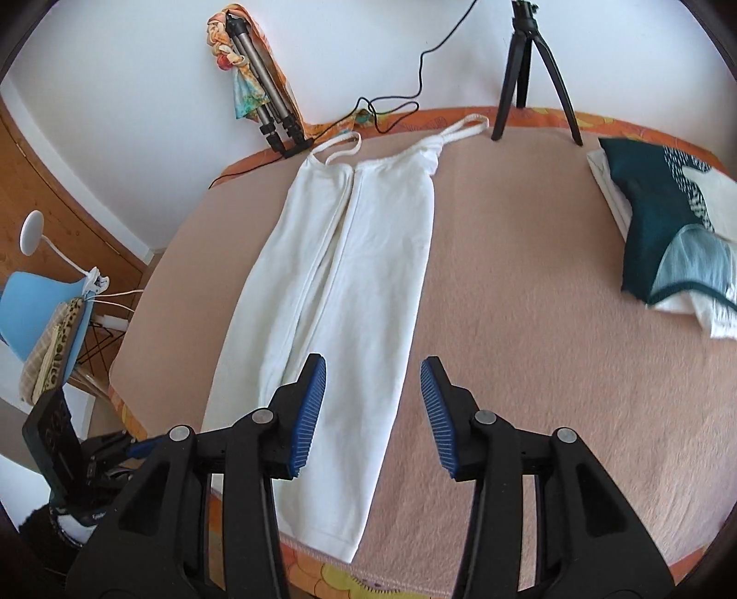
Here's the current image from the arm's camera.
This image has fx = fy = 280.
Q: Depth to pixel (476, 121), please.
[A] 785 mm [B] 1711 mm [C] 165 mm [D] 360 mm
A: D
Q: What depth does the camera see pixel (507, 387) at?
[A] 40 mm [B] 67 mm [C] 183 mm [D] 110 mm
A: C
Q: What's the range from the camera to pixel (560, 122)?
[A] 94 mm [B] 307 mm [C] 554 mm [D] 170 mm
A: B
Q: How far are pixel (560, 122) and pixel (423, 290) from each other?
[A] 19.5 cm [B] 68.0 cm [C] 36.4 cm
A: C
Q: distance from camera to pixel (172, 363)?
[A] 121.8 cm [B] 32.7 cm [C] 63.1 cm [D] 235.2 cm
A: B
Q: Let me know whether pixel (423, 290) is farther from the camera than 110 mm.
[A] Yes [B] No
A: A
